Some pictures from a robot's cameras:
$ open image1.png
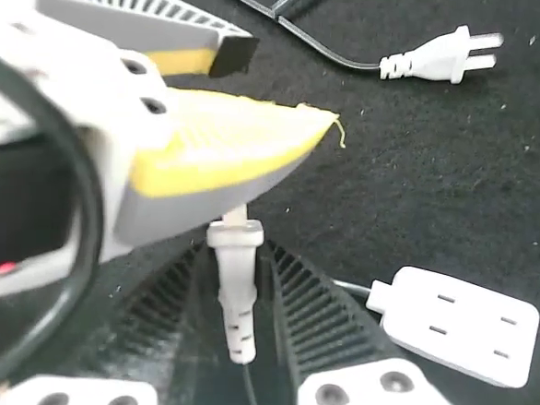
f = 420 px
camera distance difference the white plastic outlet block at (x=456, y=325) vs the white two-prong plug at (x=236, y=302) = 22 millimeters.
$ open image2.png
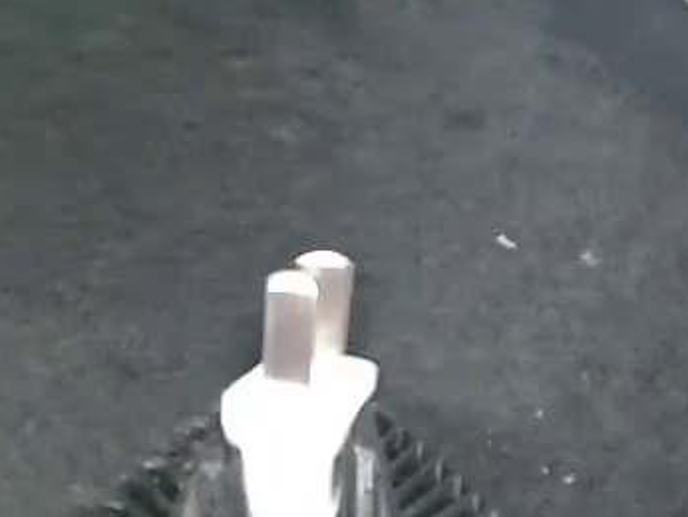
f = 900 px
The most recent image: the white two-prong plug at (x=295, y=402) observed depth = 117 millimeters.
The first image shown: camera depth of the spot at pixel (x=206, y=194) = 78 millimeters.
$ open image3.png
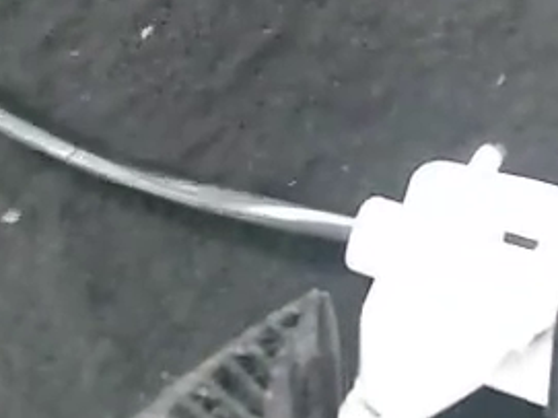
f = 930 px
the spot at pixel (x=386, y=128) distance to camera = 150 millimeters.
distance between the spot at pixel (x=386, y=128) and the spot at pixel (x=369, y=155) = 5 millimeters.
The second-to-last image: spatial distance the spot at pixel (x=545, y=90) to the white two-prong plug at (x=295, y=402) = 51 millimeters.
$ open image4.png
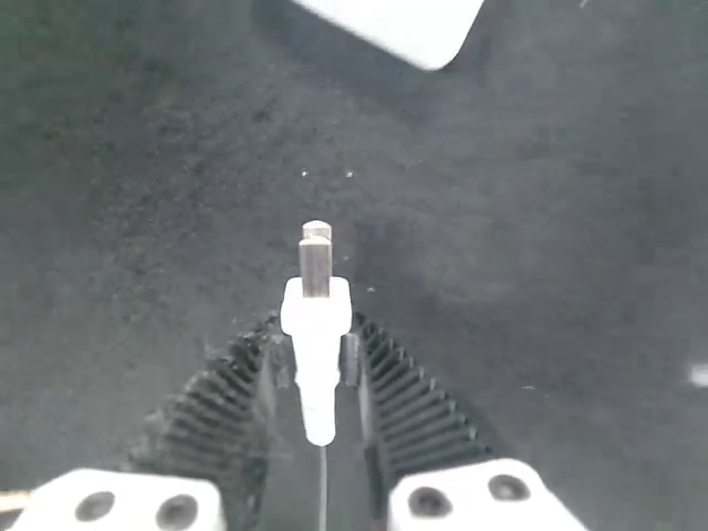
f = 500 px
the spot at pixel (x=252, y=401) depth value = 95 millimeters.
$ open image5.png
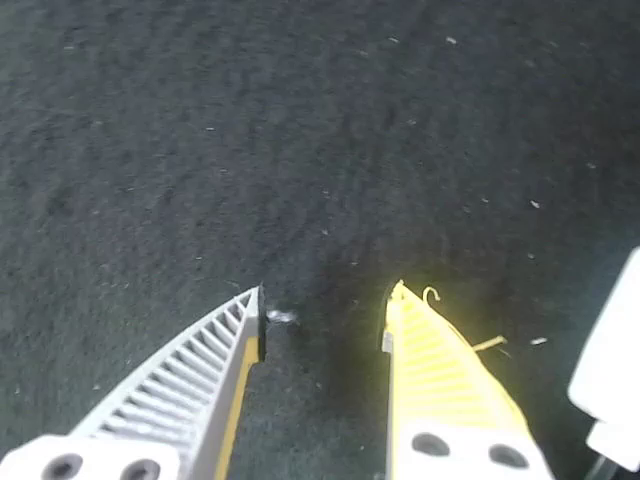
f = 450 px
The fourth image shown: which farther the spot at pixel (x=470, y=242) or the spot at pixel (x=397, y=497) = The spot at pixel (x=470, y=242).
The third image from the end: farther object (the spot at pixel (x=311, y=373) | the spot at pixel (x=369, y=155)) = The spot at pixel (x=369, y=155).
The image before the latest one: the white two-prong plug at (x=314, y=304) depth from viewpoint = 119 millimeters.
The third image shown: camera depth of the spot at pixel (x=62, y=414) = 162 millimeters.
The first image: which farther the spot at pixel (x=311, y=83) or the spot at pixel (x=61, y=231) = The spot at pixel (x=311, y=83).
